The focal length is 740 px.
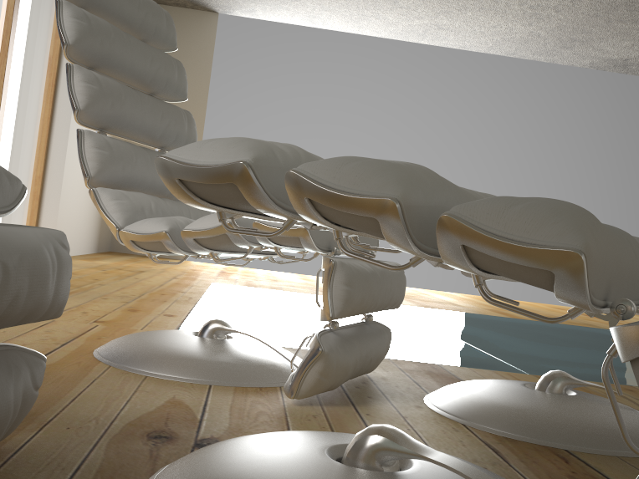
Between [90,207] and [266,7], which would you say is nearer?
[90,207]

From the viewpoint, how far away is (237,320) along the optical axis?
2.79m

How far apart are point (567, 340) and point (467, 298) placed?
3.08 meters

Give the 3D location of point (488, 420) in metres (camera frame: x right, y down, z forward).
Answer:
(0.34, 0.36, 1.49)

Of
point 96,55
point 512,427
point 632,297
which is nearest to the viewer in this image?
point 632,297

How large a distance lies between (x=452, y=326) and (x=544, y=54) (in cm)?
454

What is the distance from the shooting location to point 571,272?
0.57 m

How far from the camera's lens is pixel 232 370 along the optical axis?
1.63 m

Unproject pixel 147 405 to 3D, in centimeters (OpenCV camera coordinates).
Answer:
(-31, 30, 134)

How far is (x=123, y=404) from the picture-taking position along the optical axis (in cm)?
132

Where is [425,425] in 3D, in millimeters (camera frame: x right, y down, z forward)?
(205, 362, 1452)

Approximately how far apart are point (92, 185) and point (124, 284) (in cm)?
209

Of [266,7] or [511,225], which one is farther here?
[266,7]

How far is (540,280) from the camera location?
615 millimetres

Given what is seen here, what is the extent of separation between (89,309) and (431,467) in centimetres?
188

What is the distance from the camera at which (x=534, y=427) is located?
1.45 metres

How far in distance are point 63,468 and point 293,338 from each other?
5.11ft

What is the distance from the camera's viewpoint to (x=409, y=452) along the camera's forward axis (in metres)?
0.90

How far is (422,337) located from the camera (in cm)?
302

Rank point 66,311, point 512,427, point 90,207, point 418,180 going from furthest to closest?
point 90,207
point 66,311
point 512,427
point 418,180

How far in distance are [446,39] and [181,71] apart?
550 cm

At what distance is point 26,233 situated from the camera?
0.90 metres

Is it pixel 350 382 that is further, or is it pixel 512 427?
pixel 350 382
